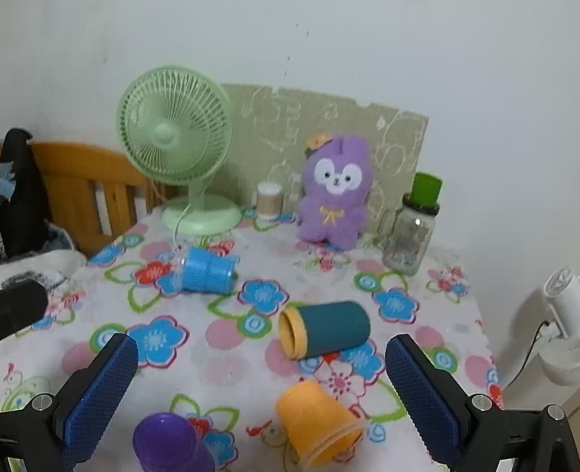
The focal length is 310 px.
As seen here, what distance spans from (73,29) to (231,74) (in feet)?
1.80

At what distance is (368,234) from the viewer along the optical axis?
26.77 inches

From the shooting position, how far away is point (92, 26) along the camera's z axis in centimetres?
55.6

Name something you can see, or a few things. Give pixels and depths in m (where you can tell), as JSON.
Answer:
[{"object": "green desk fan", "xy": [177, 149], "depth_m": 0.468}, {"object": "small jar", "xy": [269, 199], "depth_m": 0.658}, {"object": "purple plush toy", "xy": [335, 194], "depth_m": 0.567}, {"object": "green-capped glass bottle", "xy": [412, 229]}, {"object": "purple cup", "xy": [174, 452], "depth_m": 0.170}, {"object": "blue cup", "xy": [209, 269], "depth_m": 0.420}]

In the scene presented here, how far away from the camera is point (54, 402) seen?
56 mm

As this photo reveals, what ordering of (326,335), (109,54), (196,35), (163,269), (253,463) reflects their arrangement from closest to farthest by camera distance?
(253,463), (326,335), (163,269), (196,35), (109,54)

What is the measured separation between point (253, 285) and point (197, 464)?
317mm

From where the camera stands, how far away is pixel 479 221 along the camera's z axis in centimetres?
61.5

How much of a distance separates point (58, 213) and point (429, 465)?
3.893ft

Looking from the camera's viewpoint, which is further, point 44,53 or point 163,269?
point 44,53

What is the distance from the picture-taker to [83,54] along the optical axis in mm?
602

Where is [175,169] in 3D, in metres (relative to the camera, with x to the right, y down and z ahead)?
(-0.197, -0.117, 0.497)

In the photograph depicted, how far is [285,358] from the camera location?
36.2 cm

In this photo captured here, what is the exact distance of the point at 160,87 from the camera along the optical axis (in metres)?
0.42

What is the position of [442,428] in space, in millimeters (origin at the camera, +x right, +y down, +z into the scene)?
(44, 53, 66)

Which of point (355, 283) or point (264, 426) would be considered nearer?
point (264, 426)

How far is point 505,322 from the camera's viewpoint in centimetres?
70.5

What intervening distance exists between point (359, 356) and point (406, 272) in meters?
0.23
